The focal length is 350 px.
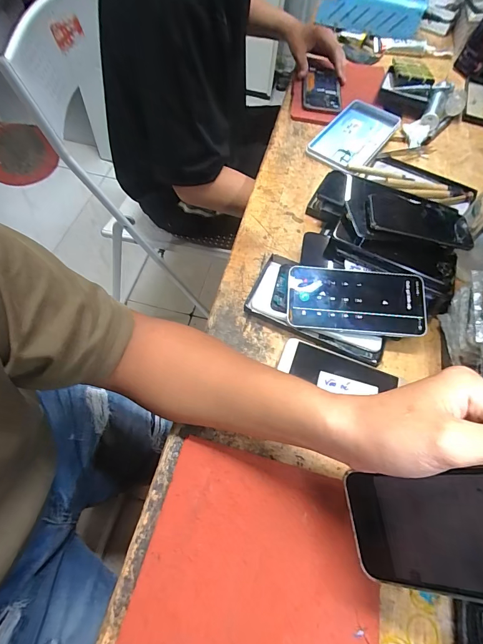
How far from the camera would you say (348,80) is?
2.250 ft

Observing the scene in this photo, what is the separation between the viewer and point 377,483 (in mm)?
256

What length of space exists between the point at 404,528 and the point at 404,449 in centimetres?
8.0

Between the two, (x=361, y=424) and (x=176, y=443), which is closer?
(x=361, y=424)

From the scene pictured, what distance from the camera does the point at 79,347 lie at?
0.975ft

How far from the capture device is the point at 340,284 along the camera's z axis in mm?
416

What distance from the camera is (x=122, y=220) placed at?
74.8 cm

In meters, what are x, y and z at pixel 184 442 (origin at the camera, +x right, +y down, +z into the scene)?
(-0.057, 0.121, 0.348)

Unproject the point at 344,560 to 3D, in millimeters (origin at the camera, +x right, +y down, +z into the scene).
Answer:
(92, 213, 311)

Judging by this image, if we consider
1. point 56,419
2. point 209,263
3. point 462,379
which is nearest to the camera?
point 462,379

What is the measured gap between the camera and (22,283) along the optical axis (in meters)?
0.26

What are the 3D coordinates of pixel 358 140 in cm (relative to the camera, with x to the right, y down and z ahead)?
(20.5, -31.8, 60.9)

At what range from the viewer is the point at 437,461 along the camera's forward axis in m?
0.19

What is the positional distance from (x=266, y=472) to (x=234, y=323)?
172 millimetres

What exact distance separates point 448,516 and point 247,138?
77.0cm

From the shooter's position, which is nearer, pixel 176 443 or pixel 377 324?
pixel 176 443

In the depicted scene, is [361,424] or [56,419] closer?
[361,424]

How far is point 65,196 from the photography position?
1.36 m

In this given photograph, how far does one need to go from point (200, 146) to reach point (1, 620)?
2.154ft

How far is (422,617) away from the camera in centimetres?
29.9

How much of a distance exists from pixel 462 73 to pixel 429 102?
19.9 centimetres

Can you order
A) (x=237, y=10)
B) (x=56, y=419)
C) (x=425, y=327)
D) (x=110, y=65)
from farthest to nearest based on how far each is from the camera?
1. (x=110, y=65)
2. (x=237, y=10)
3. (x=56, y=419)
4. (x=425, y=327)

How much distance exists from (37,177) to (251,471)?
4.856 ft
